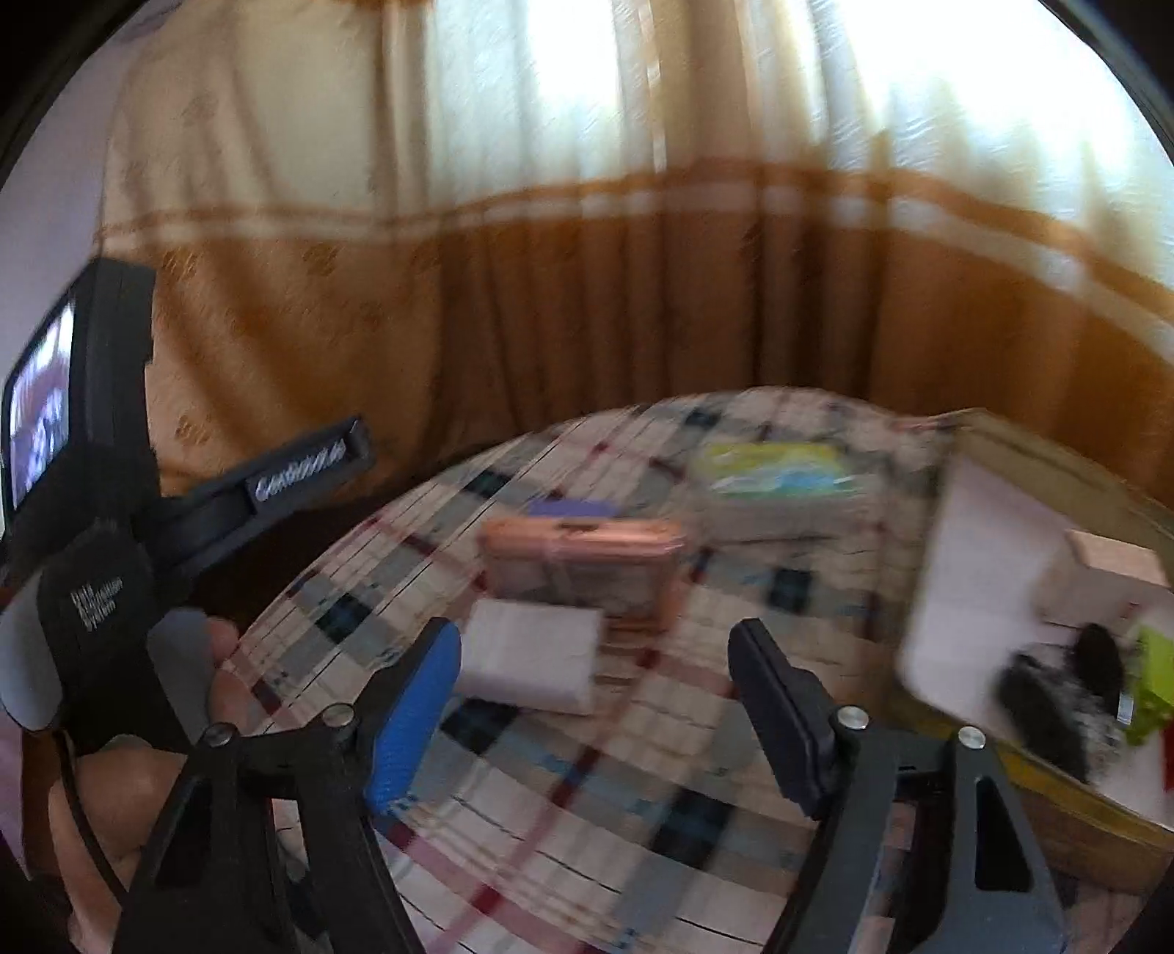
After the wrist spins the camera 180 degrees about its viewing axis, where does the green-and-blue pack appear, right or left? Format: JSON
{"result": "left"}
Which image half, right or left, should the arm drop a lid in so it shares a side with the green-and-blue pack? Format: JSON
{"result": "right"}
